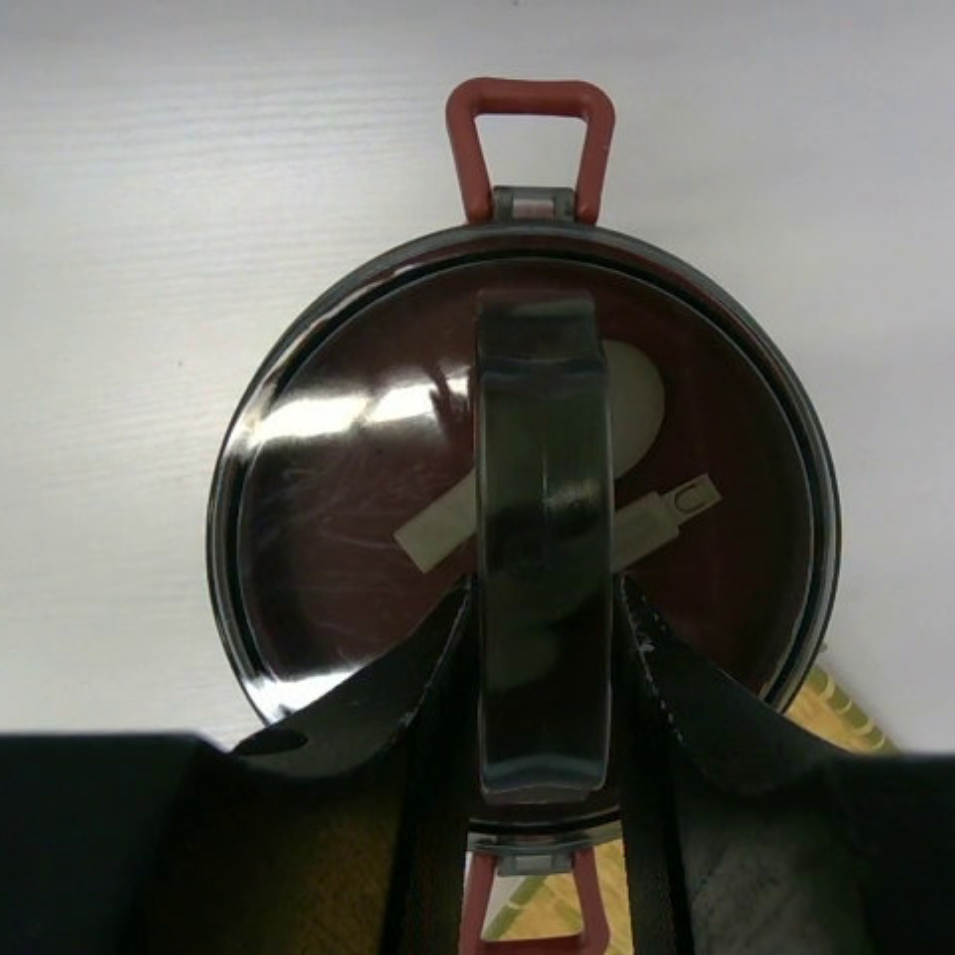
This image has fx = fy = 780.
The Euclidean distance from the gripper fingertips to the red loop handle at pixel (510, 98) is 11.3 centimeters.
